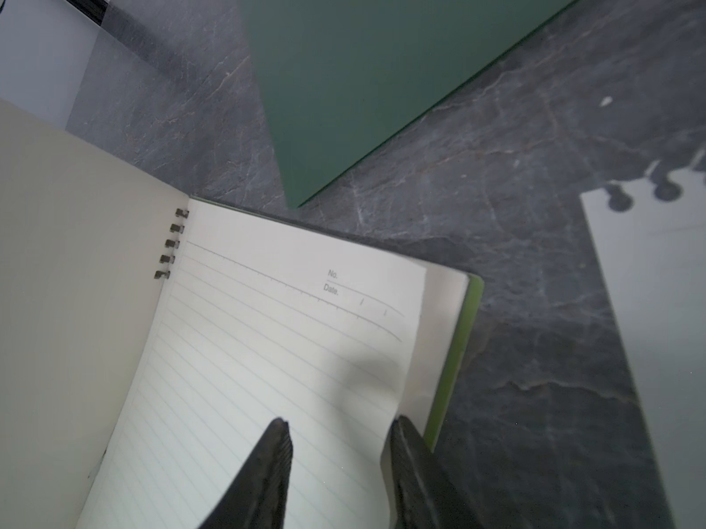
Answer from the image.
For this image, determine the depth of the point at column 299, row 246.
(a) 5.4 in (b) 2.4 in (c) 8.2 in (d) 3.6 in
(a) 5.4 in
Is the camera more than 5.1 in away from the point at column 412, row 501?
(a) No (b) Yes
(a) No
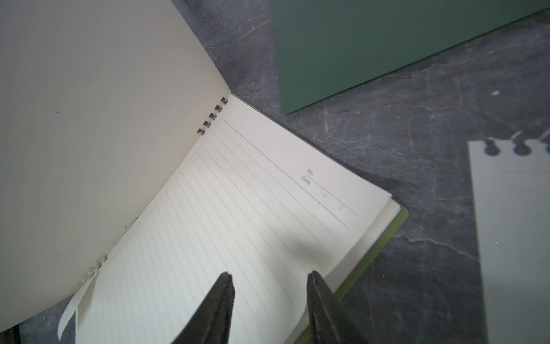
For this image, determine the depth of the point at column 147, row 304.
(a) 3.6 in (b) 10.3 in (c) 2.2 in (d) 6.1 in
(d) 6.1 in
Is the camera more than 18 in away from the point at column 80, row 309?
(a) No (b) Yes
(a) No
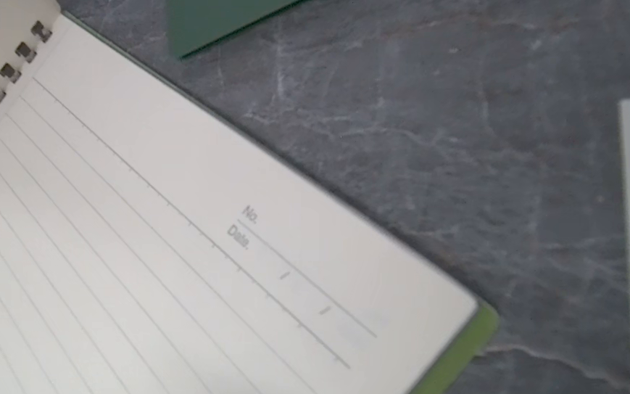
For this image, determine the depth of the point at column 61, row 366.
(a) 2.6 in (b) 4.7 in
(b) 4.7 in
Is the camera more than 3.3 in away from the point at column 200, row 292?
(a) No (b) Yes
(b) Yes
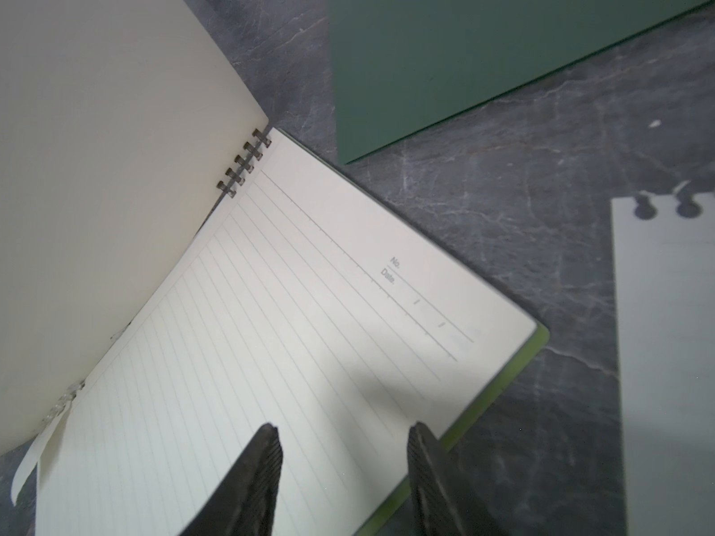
For this image, determine the depth of the point at column 12, row 490.
(a) 7.9 in (b) 12.1 in (c) 5.2 in
(a) 7.9 in
Is the camera more than 9.6 in away from the point at column 569, row 274?
(a) Yes (b) No
(b) No
